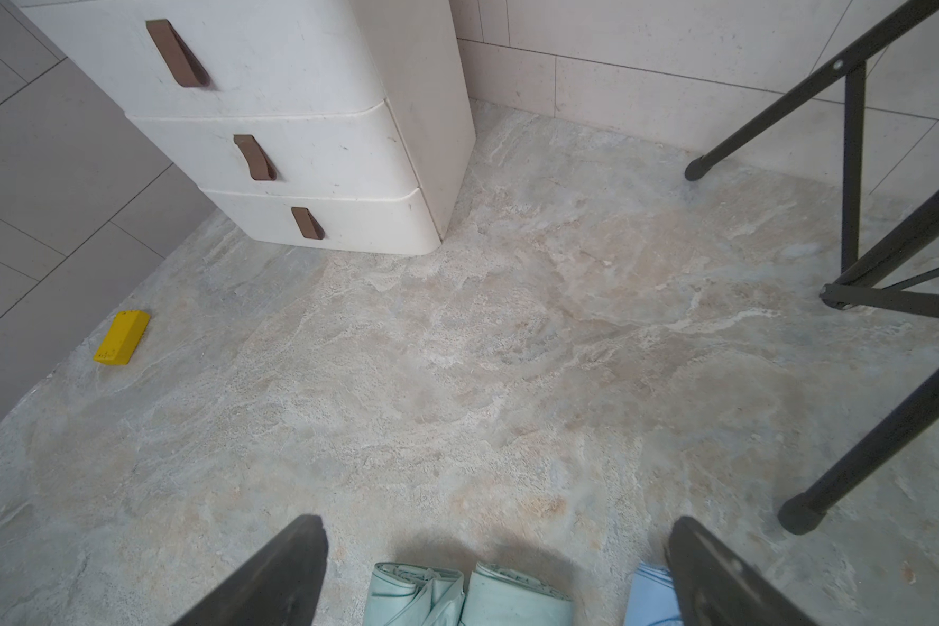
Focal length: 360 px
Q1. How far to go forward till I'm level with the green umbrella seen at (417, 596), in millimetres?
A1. 70 millimeters

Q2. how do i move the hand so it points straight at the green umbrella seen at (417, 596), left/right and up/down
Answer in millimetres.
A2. Left by 49 millimeters and down by 158 millimeters

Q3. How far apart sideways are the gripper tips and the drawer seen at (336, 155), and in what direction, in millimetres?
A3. Left by 138 millimeters

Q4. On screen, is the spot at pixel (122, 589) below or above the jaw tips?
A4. Below

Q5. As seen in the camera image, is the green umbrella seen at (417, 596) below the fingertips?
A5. Yes

